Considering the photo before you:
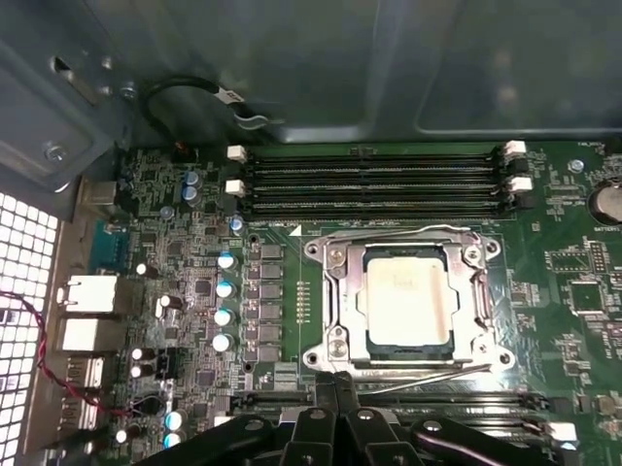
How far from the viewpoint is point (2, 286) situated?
0.15 meters

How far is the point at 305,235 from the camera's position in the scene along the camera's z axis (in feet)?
0.68

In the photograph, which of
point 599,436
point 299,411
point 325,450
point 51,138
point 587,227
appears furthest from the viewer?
point 587,227

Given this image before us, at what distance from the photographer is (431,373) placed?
0.18 metres

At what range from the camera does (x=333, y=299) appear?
0.638ft

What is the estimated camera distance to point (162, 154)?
0.23 metres

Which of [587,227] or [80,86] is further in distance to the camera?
[587,227]

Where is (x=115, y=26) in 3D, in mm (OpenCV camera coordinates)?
(-73, -79, 142)

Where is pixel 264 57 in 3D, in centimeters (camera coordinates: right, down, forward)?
(-2.0, -7.6, 16.1)

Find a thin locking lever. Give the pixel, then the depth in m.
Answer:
[434, 380], 0.184 m

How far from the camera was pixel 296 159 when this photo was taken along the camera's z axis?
8.53 inches

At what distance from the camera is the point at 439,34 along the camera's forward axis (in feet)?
0.48

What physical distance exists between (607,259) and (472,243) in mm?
72

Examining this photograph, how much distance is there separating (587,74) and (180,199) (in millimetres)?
208

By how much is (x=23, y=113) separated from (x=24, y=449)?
0.13 meters

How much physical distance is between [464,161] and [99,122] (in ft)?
0.59

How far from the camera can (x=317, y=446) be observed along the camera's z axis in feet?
0.29

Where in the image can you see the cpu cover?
(335, 292)

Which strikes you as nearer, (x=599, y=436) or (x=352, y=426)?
(x=352, y=426)
